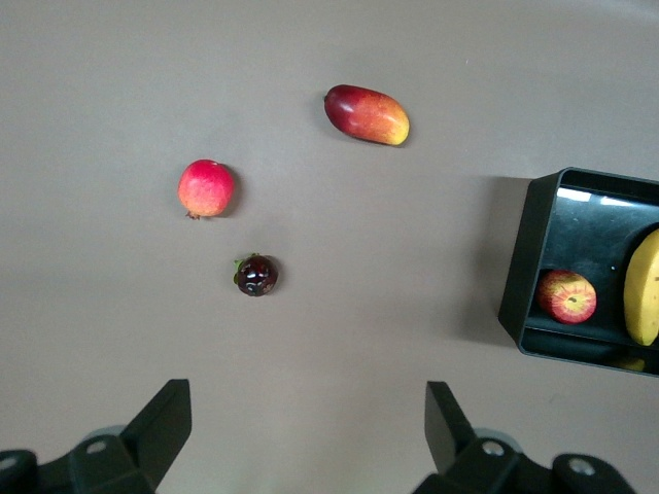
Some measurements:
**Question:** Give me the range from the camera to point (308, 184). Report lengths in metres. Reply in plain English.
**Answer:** From the lens, point (308, 184) is about 0.593 m away.

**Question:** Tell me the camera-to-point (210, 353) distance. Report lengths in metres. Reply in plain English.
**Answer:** The camera sees point (210, 353) at a depth of 0.640 m.

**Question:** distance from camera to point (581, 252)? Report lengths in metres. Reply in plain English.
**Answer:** The camera sees point (581, 252) at a depth of 0.590 m.

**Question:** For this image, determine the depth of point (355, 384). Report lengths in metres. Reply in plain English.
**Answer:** Relative to the camera, point (355, 384) sits at a depth of 0.636 m.

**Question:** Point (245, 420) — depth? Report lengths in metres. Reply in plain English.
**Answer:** The camera sees point (245, 420) at a depth of 0.654 m.

